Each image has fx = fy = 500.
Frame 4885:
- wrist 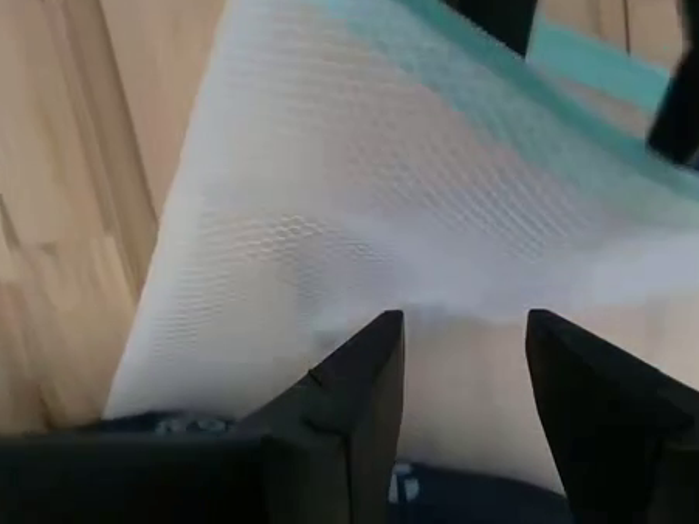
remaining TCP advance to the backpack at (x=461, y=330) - 104 millimeters
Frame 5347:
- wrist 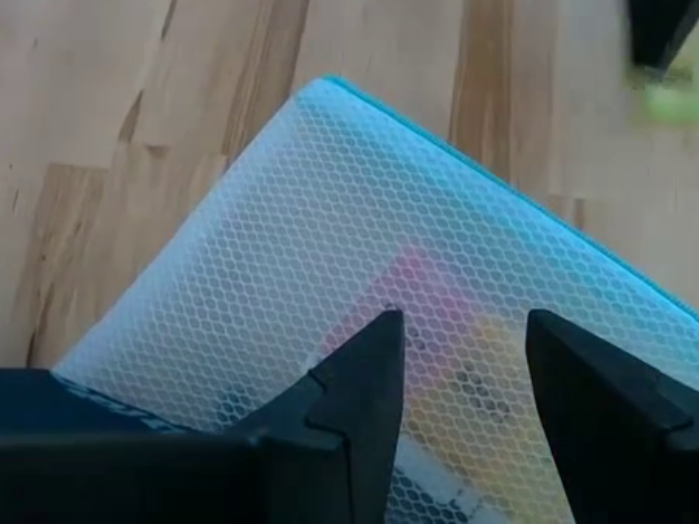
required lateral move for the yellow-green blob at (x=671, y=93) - right
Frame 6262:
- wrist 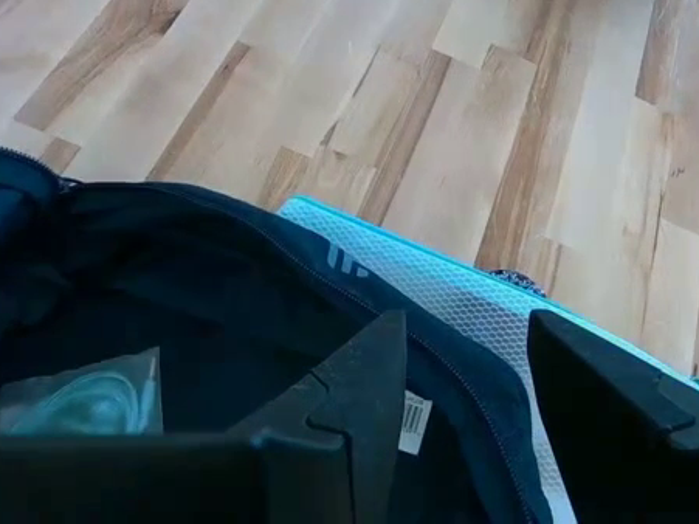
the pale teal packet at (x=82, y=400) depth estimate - 264 millimeters
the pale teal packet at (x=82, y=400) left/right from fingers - 194 millimeters to the left
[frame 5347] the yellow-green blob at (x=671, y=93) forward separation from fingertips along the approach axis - 141 millimeters
